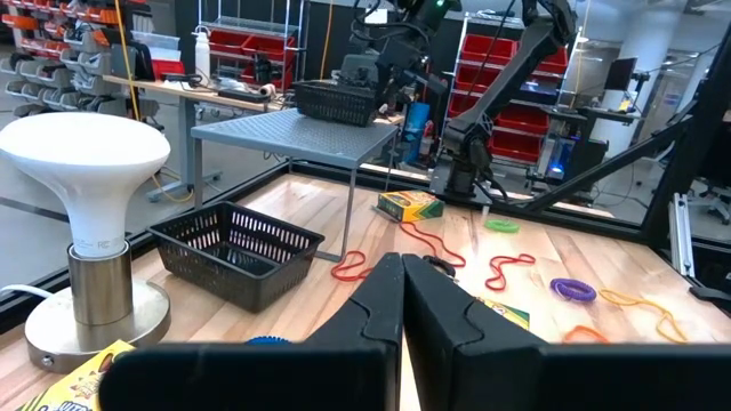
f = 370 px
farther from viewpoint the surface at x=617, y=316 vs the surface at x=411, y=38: the surface at x=411, y=38
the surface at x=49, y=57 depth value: 246 cm
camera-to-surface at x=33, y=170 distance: 23 cm
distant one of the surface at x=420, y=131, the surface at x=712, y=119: the surface at x=420, y=131
